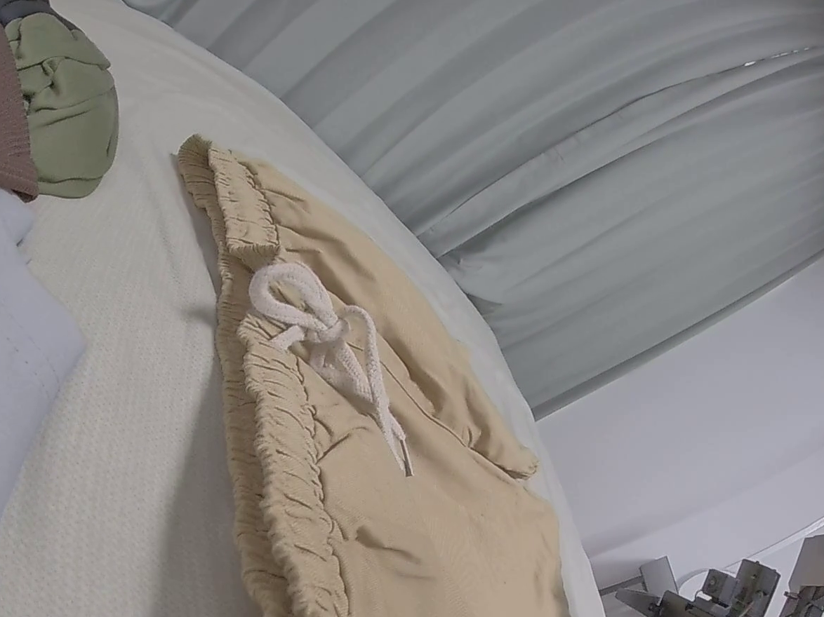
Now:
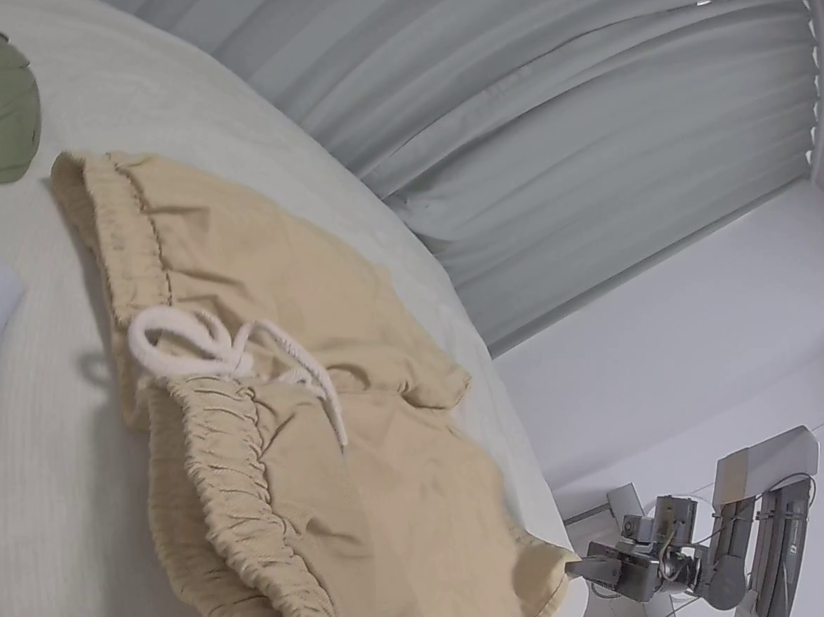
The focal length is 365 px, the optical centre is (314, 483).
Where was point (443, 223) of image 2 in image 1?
[495, 285]
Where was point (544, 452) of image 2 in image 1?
[579, 521]
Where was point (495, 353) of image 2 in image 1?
[537, 416]
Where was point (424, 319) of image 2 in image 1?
[486, 388]
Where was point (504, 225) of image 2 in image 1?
[554, 289]
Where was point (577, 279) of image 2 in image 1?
[621, 346]
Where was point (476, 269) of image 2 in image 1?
[523, 332]
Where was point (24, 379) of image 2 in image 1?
[78, 475]
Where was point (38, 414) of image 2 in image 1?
[97, 531]
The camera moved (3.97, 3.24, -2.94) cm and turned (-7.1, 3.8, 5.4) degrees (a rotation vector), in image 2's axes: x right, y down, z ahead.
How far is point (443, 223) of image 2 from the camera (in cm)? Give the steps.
In image 1: (495, 285)
Lens distortion: too large to triangulate
Depth: about 120.9 cm
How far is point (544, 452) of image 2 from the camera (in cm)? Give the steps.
In image 1: (579, 521)
Lens distortion: too large to triangulate
Depth: about 192.9 cm
